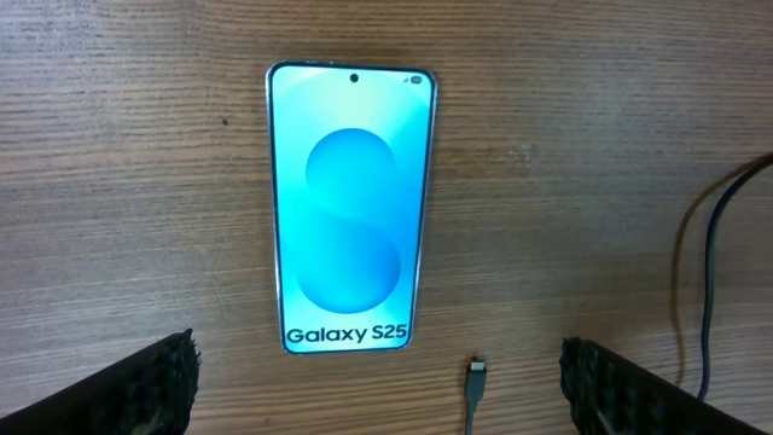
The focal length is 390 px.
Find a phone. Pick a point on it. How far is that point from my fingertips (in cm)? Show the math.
Where the fingertips would meet: pixel (383, 357), depth ≈ 9.5 cm
Phone: pixel (350, 112), depth ≈ 16.7 cm
Forward = object depth − fingertip depth = 16.7 − 9.5 = 7.2 cm
Right of the fingertips ≈ -1.5 cm
Down from the fingertips ≈ -7.9 cm
Straight-line distance = √(forward² + right² + down²) = √(7.2² + (-1.5)² + (-7.9)²) = 10.8 cm
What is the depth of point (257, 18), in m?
0.155
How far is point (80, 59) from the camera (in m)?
0.150
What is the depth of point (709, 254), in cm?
24.2
